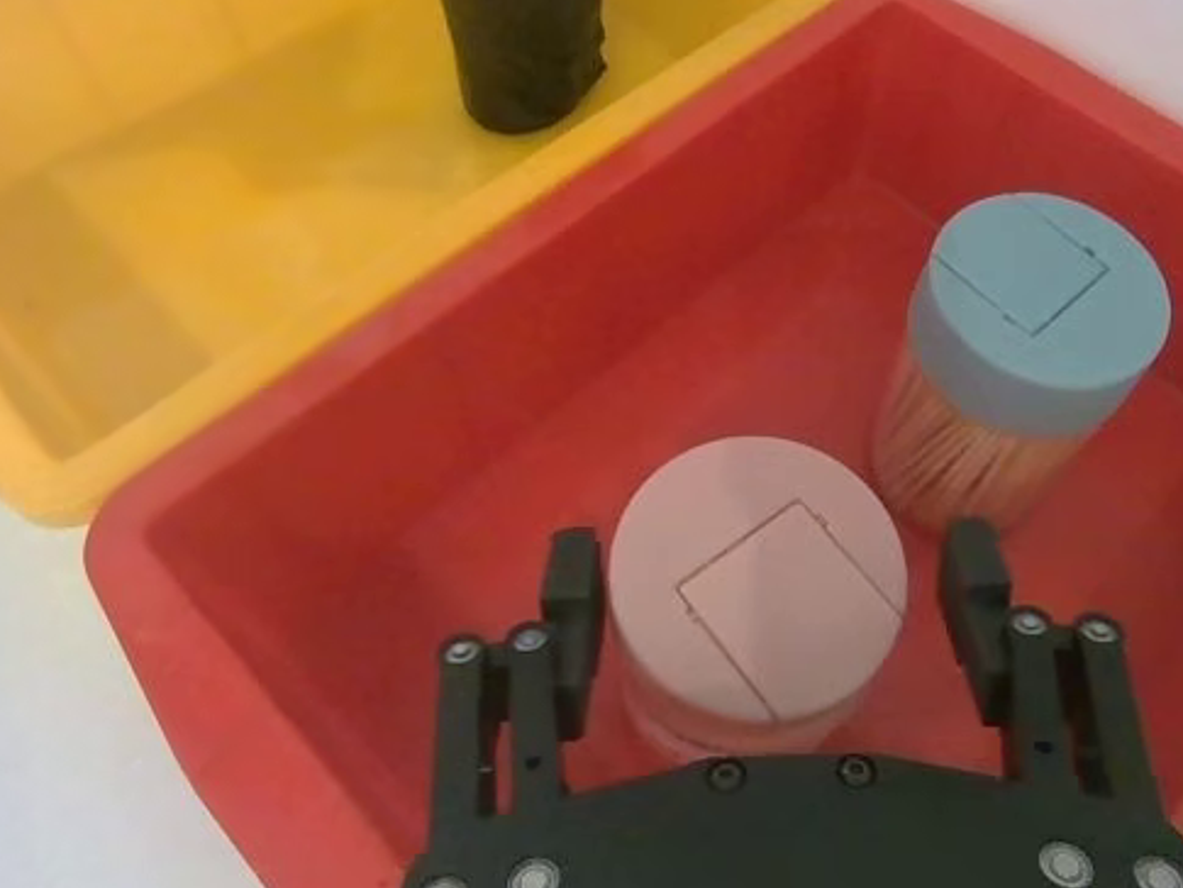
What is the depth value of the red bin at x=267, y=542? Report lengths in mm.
198 mm

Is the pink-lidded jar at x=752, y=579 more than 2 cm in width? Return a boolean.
True

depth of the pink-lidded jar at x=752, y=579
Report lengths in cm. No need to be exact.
16 cm

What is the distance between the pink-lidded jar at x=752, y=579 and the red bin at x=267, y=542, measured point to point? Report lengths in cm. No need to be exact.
11 cm

